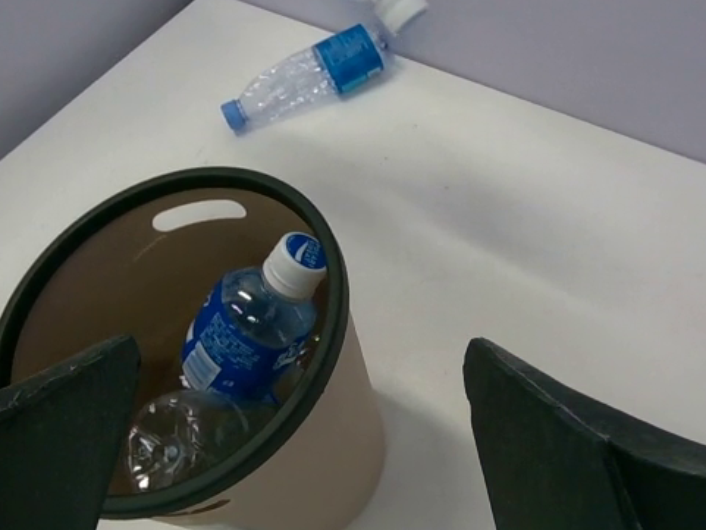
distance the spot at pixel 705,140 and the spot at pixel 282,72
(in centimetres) approximately 46.4 cm
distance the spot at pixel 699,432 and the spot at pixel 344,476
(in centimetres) approximately 27.1 cm
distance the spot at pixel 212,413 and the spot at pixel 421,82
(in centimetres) approximately 53.6 cm
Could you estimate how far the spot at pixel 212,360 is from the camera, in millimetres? approximately 328 mm
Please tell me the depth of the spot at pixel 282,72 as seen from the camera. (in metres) approximately 0.718 m
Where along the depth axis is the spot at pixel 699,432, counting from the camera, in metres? approximately 0.438 m
